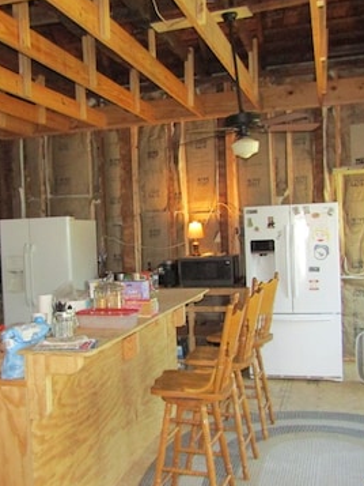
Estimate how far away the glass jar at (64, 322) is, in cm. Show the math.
Endpoints: (64, 310), (64, 339)
Real span ≈ 13.1 cm
Span in the image = 339 − 310 = 29 px
Focal length ≈ 590 px
Depth = focal length × real span ÷ span in the image = 590 × 13.1 ÷ 29 = 266.5 cm
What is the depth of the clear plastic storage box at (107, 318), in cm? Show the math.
Endpoints: (76, 319), (138, 319)
Real span ≈ 31.8 cm
Span in the image = 138 − 76 = 62 px
Depth = focal length × real span ÷ span in the image = 590 × 31.8 ÷ 62 = 302.6 cm
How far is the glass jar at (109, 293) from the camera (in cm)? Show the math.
Endpoints: (92, 295), (123, 295)
Real span ≈ 17.5 cm
Span in the image = 123 − 92 = 31 px
Depth = focal length × real span ÷ span in the image = 590 × 17.5 ÷ 31 = 333.1 cm
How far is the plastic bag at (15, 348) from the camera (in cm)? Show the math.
Endpoints: (39, 315), (1, 378)
Real span ≈ 32.7 cm
Span in the image = √((39 − 1)² + (378 − 315)²) = 74 px
Depth = focal length × real span ÷ span in the image = 590 × 32.7 ÷ 74 = 260.7 cm
